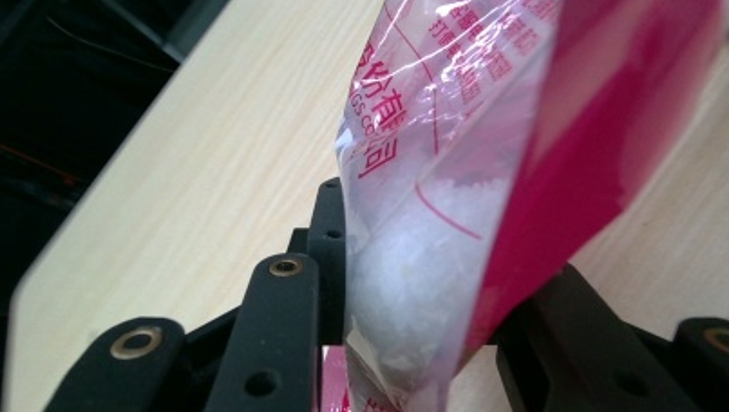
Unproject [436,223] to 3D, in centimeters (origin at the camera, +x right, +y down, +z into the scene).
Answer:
(1.2, 0.3, 6.6)

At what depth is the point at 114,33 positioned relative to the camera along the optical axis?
1.332 m

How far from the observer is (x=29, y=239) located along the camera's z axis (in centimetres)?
125.1

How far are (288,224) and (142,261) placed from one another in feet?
0.510

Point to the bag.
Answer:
(473, 174)

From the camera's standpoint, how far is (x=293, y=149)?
24.5cm

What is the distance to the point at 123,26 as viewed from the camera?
4.352ft

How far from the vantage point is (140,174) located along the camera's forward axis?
375 millimetres

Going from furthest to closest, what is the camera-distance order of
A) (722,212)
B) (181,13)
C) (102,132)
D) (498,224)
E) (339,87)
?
(181,13), (102,132), (339,87), (722,212), (498,224)

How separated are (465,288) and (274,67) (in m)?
0.288

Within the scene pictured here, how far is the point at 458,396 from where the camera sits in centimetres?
12.9

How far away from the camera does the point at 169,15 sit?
1.463 metres

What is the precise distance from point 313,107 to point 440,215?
20.2 centimetres

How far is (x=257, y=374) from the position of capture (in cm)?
5.1

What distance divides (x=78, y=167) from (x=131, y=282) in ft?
4.411

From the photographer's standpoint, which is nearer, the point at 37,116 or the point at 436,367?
the point at 436,367

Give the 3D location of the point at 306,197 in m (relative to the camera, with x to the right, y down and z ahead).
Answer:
(-0.032, -0.004, 0.217)

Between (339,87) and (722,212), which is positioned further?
(339,87)
